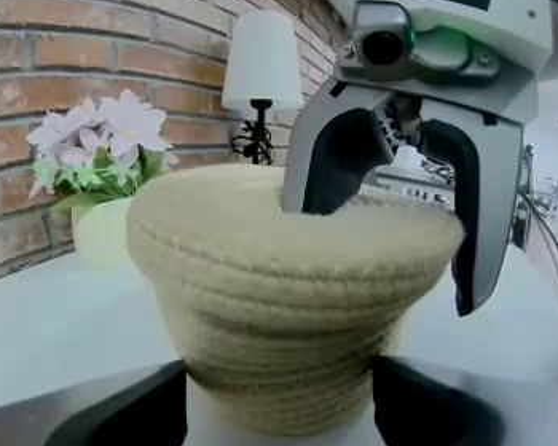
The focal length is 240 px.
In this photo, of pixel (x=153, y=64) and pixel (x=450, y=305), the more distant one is pixel (x=153, y=64).
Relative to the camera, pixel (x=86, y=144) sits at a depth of 224 mm.
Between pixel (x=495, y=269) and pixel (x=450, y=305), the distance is 136 mm.
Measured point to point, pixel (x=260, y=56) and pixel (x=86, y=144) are 315 mm apart.
